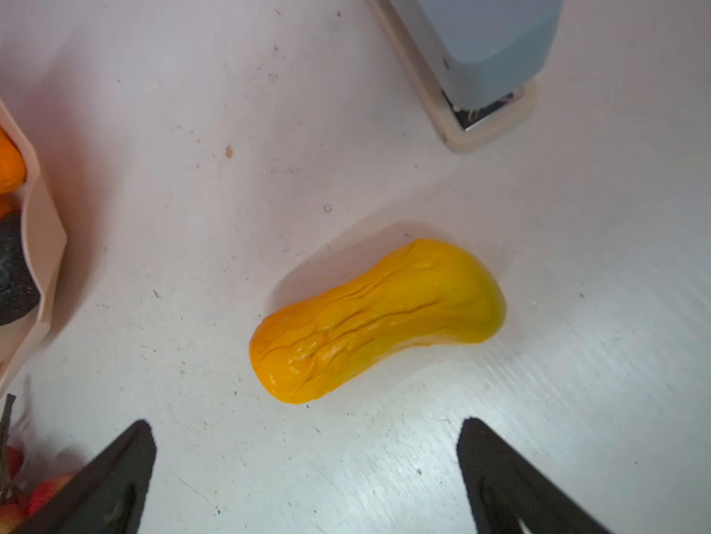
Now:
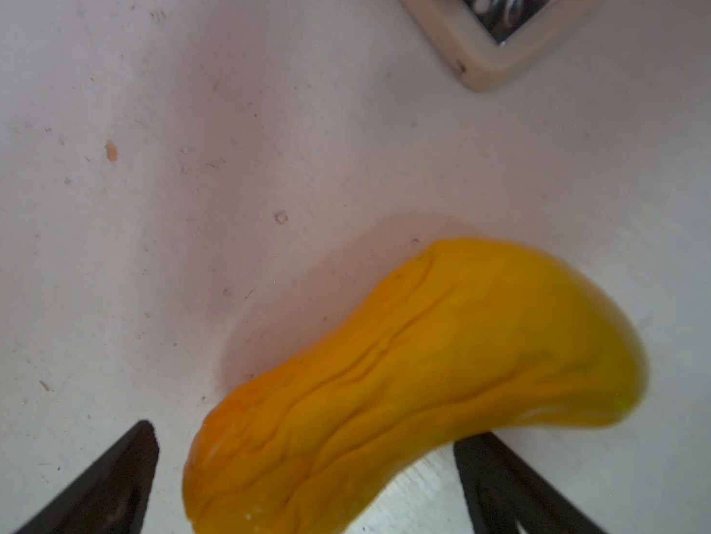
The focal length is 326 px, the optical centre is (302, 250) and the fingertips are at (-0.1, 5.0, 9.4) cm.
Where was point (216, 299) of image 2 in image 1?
[278, 253]
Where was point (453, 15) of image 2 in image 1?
[441, 109]
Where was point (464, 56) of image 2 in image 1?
[445, 132]
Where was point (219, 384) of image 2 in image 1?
[270, 307]
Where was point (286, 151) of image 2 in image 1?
[337, 169]
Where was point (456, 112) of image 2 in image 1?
[441, 162]
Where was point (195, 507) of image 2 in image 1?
[259, 355]
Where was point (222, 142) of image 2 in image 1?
[299, 157]
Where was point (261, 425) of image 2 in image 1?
[303, 317]
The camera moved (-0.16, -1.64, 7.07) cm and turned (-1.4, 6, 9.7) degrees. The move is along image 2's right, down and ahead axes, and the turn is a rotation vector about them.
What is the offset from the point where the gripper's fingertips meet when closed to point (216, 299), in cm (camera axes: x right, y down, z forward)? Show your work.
In image 1: (278, 253)
Lens distortion: small
With the camera's turn undone = (278, 253) rotated by (1.4, -6, -9.7) degrees = (244, 252)
Parallax in y = 252 - 299 = -47 px
Pixels from centre = 252 - 250 = 2 px
Depth = (focal length · move down - pixels from centre · move ahead) / parallax = (326 · (-1.64) - 2 · 7.07) / (-47) = (-534.64 - 14.14) / (-47) = -548.78 / (-47) = 11.7 cm
Right of the camera ≈ -3.1 cm
Down from the camera ≈ 1.6 cm
From the fingertips = (right, down, depth) - fingertips = (-3.1, 1.6, 11.7) - (-0.1, 5.0, 9.4) = (-3.0, -3.4, 2.3) cm
Would the fingertips close on that exact spot? no
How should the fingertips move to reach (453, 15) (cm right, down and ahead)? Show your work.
In image 1: (441, 109)
Lens distortion: small
With the camera's turn undone = (441, 109) rotated by (1.4, -6, -9.7) degrees = (378, 86)
Parallax in x = 378 - 453 = -75 px
Pixels from centre = 378 - 302 = 76 px
Depth = (focal length · move right - pixels from centre · move ahead) / parallax = (326 · (-0.16) - 76 · 7.07) / (-75) = (-52.16 - 537.32) / (-75) = -589.48 / (-75) = 7.9 cm
Right of the camera ≈ 3.7 cm
Down from the camera ≈ -5.3 cm
From the fingertips = (right, down, depth) - fingertips = (3.7, -5.3, 7.9) - (-0.1, 5.0, 9.4) = (3.8, -10.3, -1.5) cm
Would the fingertips close on that exact spot? no
